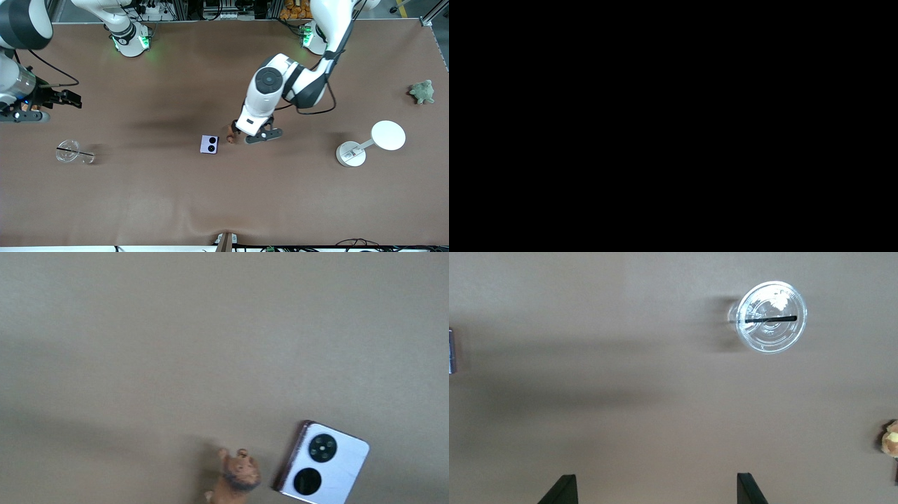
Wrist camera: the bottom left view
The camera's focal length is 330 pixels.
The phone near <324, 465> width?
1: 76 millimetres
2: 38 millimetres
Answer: 1: 76 millimetres
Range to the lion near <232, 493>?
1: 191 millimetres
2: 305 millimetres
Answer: 2: 305 millimetres
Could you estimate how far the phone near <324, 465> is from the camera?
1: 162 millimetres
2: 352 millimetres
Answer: 2: 352 millimetres
